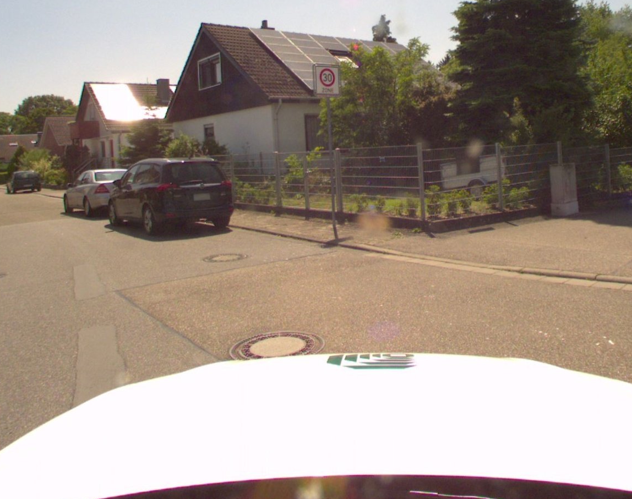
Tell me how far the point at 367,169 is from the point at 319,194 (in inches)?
118

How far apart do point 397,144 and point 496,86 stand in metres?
3.93

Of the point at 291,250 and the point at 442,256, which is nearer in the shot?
the point at 442,256

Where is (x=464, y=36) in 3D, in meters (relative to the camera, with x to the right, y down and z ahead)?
(4.78, -6.69, 15.91)

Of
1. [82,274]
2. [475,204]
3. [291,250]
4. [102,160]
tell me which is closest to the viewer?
[82,274]

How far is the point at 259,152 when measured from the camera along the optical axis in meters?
20.4

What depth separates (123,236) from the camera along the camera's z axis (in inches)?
480

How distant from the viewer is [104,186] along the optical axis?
53.1 ft

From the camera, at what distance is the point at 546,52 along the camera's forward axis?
14.7m

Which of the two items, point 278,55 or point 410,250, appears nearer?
point 410,250

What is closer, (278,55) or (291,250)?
(291,250)

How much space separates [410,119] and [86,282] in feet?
39.4

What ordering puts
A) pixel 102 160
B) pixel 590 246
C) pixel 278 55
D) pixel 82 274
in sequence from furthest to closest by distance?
pixel 102 160, pixel 278 55, pixel 82 274, pixel 590 246

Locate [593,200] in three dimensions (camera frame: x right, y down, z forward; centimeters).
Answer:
(712, -121, 1309)

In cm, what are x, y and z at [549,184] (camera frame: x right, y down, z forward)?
(601, -163, 1314)

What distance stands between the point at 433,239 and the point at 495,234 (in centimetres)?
119

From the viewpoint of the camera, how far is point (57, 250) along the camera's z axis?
1080 centimetres

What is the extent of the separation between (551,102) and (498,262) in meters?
9.74

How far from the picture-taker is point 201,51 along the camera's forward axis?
2299 centimetres

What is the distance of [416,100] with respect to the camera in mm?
16916

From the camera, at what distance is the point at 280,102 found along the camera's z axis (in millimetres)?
18855

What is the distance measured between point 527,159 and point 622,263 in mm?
7054

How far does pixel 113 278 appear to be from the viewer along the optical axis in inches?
304
